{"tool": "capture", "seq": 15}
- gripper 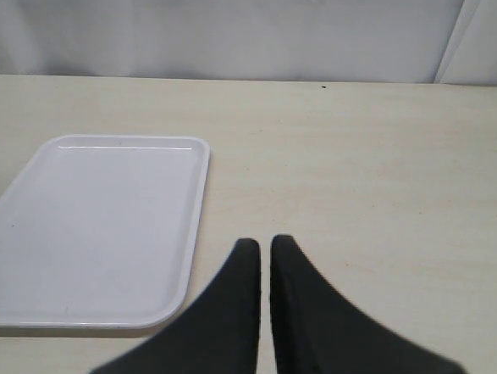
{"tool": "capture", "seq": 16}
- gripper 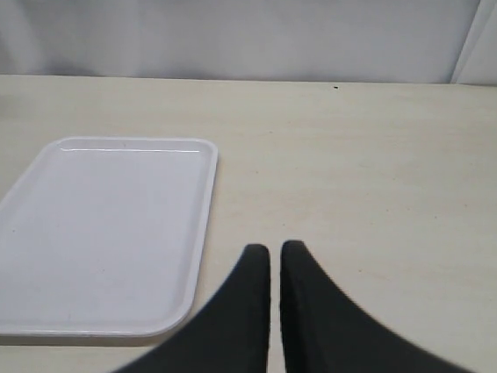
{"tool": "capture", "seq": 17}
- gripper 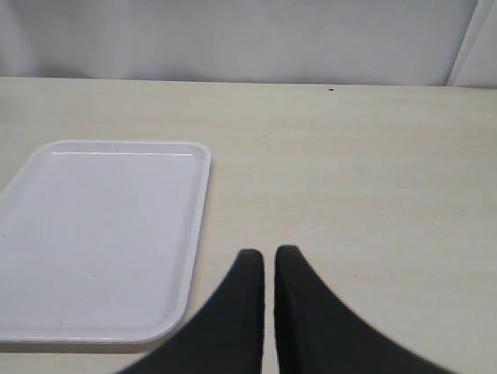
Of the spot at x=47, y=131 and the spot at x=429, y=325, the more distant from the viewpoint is the spot at x=47, y=131.
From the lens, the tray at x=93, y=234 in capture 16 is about 16.3 inches away.
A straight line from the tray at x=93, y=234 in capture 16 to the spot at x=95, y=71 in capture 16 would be 16.5 inches long.
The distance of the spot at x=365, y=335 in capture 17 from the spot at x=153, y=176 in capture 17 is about 17.4 inches.
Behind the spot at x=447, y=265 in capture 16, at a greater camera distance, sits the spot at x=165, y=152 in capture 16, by 5.6 inches.
